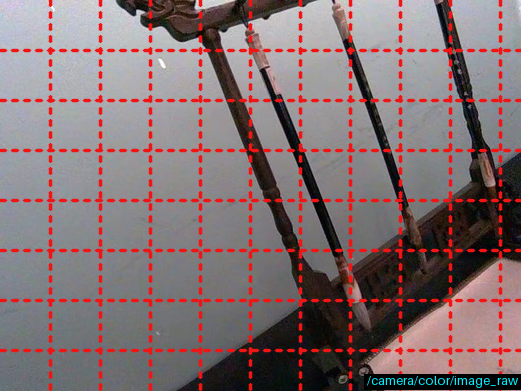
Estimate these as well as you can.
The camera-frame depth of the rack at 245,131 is 21.2 cm.
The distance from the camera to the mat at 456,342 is 23.2 cm.
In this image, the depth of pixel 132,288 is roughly 36.5 cm.
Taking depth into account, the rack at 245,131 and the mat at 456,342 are 21.6 cm apart.
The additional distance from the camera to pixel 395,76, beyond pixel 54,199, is 11.4 cm.
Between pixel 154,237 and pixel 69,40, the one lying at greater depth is pixel 154,237.
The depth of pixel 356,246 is 46.4 cm.
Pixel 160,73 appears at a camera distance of 33.3 cm.
